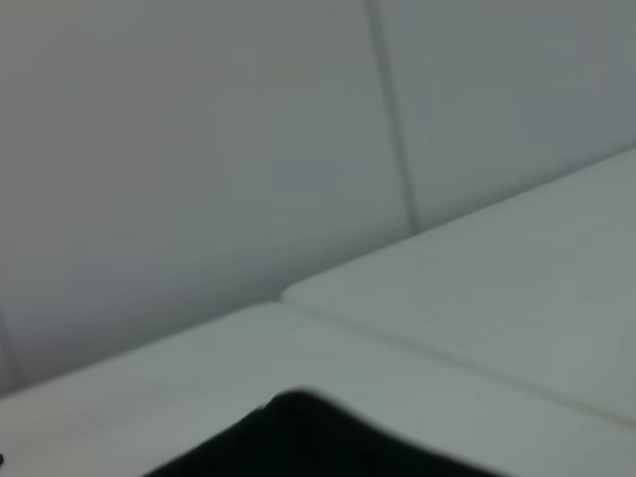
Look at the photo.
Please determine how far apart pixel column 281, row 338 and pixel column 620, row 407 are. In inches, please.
11.5 inches
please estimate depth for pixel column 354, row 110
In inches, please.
35.9 inches
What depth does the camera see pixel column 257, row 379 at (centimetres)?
68.2 centimetres
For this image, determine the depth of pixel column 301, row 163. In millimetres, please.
894 millimetres
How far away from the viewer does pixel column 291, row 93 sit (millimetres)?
878 millimetres
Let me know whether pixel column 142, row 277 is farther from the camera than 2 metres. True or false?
false
